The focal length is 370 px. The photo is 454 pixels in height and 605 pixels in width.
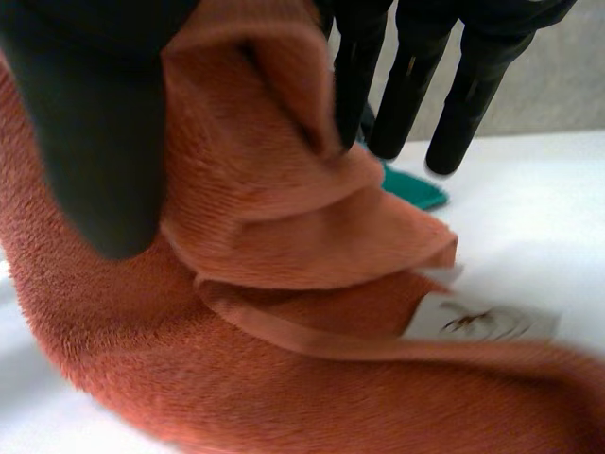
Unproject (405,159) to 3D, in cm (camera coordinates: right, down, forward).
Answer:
(18.0, -11.0, 63.5)

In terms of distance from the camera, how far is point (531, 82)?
0.534 metres

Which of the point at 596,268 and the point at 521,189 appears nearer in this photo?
the point at 596,268

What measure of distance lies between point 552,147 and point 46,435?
0.582 meters

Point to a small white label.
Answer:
(482, 322)

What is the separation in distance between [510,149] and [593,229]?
26.4 cm

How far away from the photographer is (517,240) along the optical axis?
293 mm

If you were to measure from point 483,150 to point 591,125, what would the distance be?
137 millimetres

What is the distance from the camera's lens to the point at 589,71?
482 mm

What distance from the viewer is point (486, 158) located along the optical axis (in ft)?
1.645

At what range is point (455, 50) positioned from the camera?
59.6 cm

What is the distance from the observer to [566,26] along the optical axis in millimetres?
482

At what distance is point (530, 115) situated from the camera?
0.550 meters

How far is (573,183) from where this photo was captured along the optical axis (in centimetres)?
36.1

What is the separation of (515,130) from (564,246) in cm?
36.9

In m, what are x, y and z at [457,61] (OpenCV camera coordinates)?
(0.256, -0.263, 0.600)
